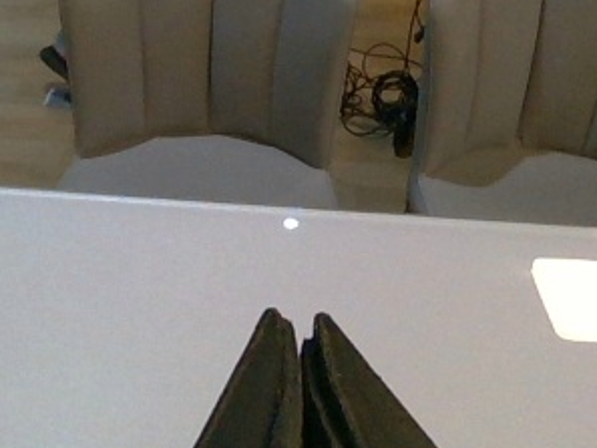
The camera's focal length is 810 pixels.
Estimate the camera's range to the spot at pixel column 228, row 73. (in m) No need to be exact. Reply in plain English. In camera coordinates, the spot at pixel column 228, row 73 has a depth of 1.4 meters.
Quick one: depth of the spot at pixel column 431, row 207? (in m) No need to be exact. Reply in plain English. The distance between the camera and the spot at pixel column 431, row 207 comes out to 1.3 meters.
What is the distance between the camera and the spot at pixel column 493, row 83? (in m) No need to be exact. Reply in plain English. In camera coordinates, the spot at pixel column 493, row 83 has a depth of 1.4 meters.
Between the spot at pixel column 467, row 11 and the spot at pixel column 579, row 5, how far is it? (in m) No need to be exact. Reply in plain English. The vector from the spot at pixel column 579, row 5 to the spot at pixel column 467, row 11 has a length of 0.2 meters.
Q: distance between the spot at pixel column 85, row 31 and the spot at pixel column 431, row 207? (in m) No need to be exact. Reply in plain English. The actual distance between the spot at pixel column 85, row 31 and the spot at pixel column 431, row 207 is close to 0.6 meters.
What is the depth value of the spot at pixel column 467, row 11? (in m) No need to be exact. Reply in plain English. The camera sees the spot at pixel column 467, row 11 at a depth of 1.3 meters.
